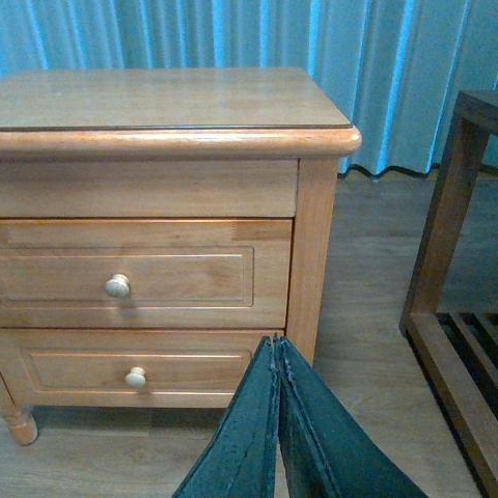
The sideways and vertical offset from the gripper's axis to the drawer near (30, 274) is 9.2 in left and 7.1 in down.
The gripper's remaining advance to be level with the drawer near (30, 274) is 12.2 in.
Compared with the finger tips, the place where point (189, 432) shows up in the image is lower.
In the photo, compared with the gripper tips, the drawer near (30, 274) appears higher.
